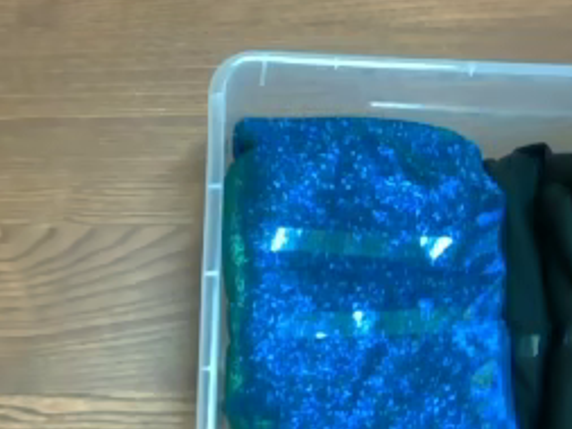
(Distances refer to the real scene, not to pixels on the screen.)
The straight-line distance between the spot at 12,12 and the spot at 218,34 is 17 cm.
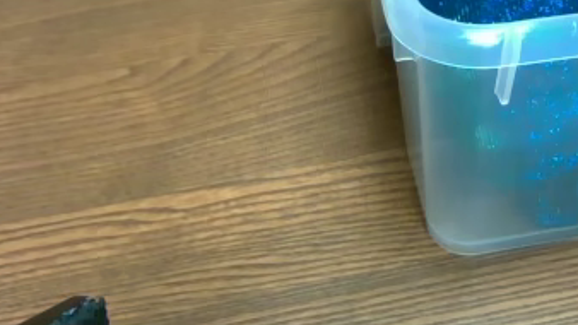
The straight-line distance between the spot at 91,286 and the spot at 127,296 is 2 cm.
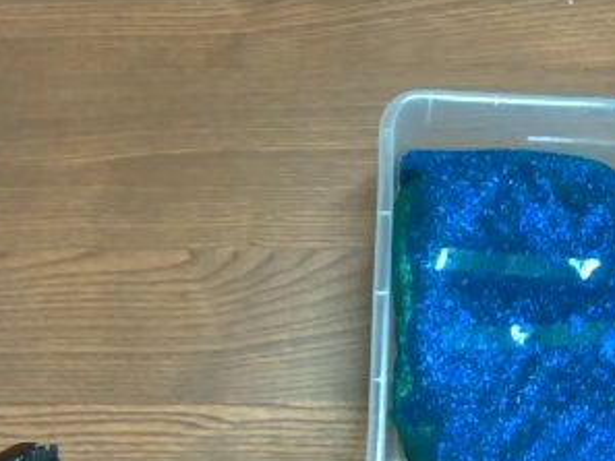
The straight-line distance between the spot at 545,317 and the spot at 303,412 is 21 cm.
